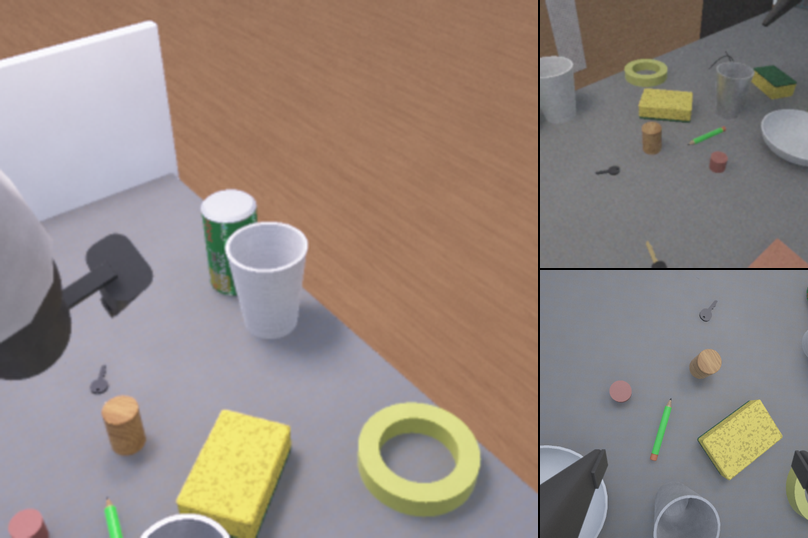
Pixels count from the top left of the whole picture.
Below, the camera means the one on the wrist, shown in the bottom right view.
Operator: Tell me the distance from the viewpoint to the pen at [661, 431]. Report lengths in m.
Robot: Approximately 0.378 m.
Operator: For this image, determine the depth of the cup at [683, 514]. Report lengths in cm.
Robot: 37.7 cm.
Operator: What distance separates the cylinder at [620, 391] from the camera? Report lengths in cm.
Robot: Looks like 35.6 cm.
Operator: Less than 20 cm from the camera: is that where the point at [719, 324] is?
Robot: no
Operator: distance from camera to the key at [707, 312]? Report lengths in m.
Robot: Depth: 0.404 m.
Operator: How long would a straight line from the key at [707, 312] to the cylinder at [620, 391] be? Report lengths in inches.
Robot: Just about 7.5 in.
